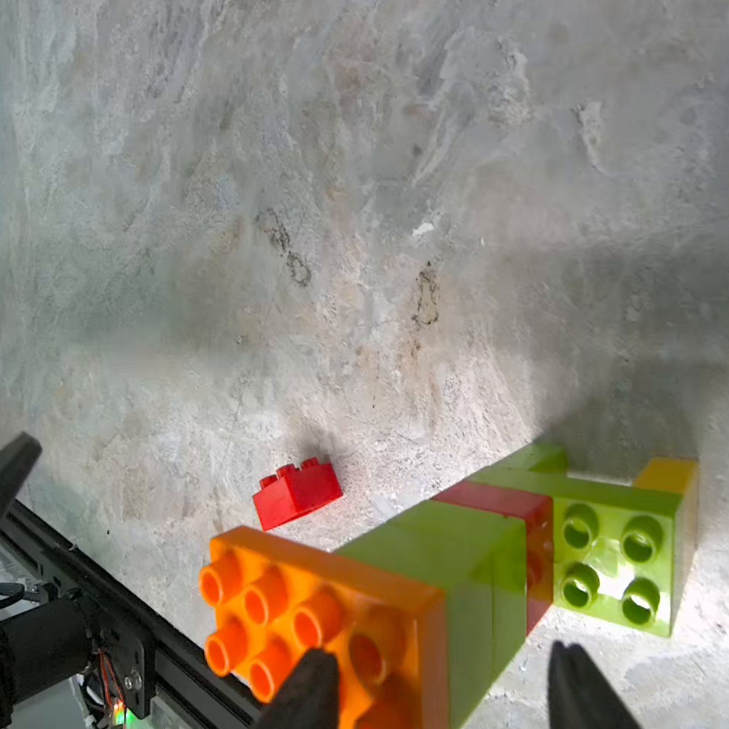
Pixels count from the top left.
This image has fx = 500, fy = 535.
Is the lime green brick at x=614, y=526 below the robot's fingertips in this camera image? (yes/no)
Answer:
No.
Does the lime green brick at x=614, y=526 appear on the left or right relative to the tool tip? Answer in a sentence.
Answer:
I'm going with right.
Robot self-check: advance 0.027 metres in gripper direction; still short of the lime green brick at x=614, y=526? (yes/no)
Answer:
Yes
